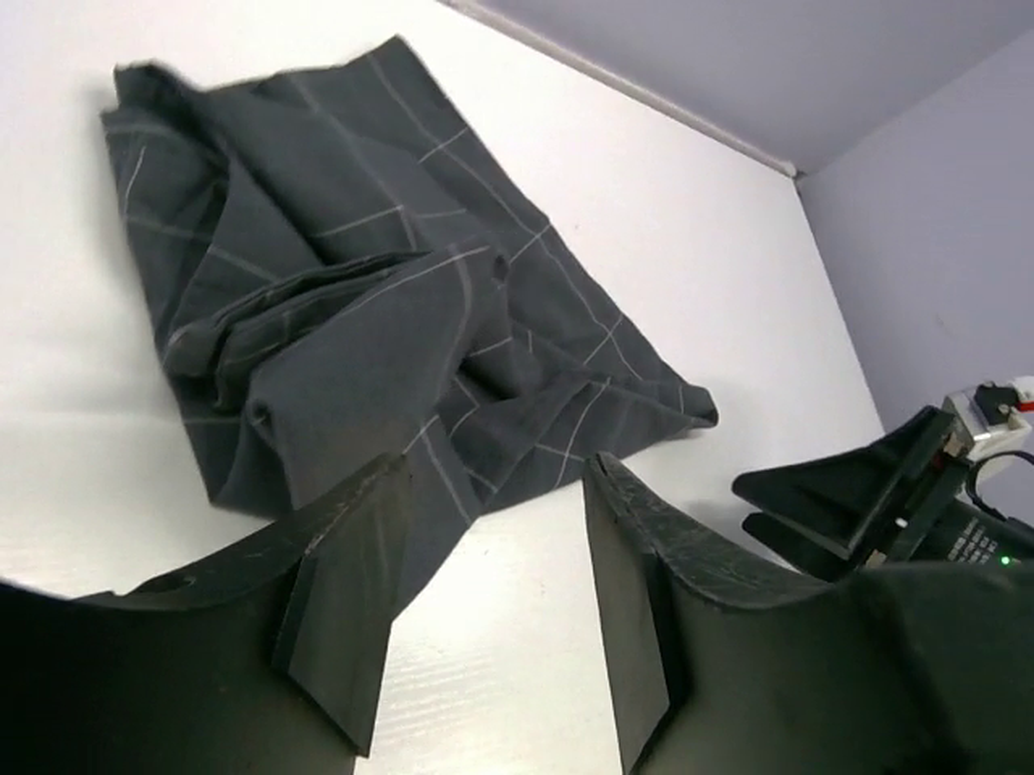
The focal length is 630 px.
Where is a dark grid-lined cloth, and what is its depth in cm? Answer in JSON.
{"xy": [364, 297], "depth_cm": 25.7}
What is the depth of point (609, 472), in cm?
12.9
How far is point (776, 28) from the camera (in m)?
0.599
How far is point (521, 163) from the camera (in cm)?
48.0
